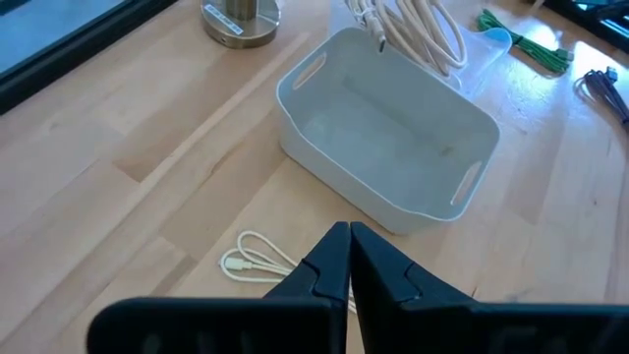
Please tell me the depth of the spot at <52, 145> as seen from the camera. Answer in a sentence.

Along the camera's viewing axis, the spot at <52, 145> is 30 cm out.

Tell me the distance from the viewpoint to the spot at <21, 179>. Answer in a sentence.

The spot at <21, 179> sits 28 cm from the camera.

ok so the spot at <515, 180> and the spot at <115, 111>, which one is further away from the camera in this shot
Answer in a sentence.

Measured from the camera, the farther of the spot at <515, 180> and the spot at <115, 111> is the spot at <515, 180>.

